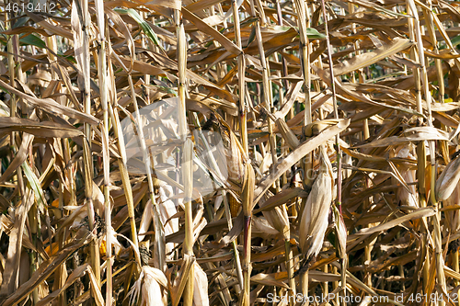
Does the dry corn husk located at (316, 210) have a width larger than 0.04 meters? Yes or no?
=> Yes
Tell me the actual length of the dry corn husk located at (316, 210). (Unit: meters)
=> Probably 0.25 meters.
How far off is the dry corn husk located at (316, 210) from whoever took this picture in meters?
=> It's about 1.22 meters away.
camera to the tan stalk stem located at (106, 149) distance pls
(Unit: meters)
=> Somewhere near 1.18 meters.
